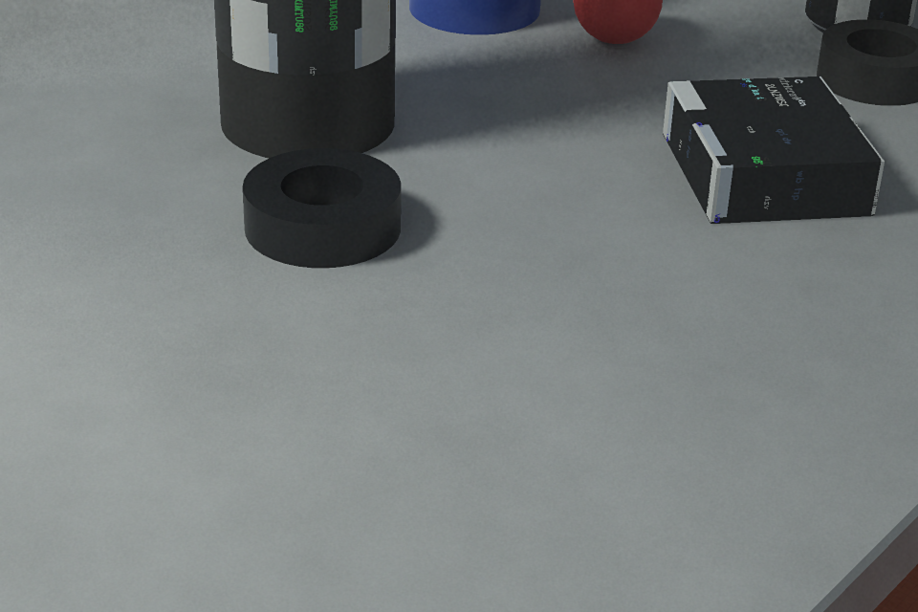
The photo places the surface at [112, 213] at a depth of 0.67 m.
The vector from the box at [771, 150] to the surface at [603, 548] has a length of 0.23 m.
Between the surface at [356, 243] and the surface at [603, 548], the object deeper in the scene is the surface at [356, 243].
Going straight from the surface at [280, 84] to the surface at [708, 195] covers 0.18 m.
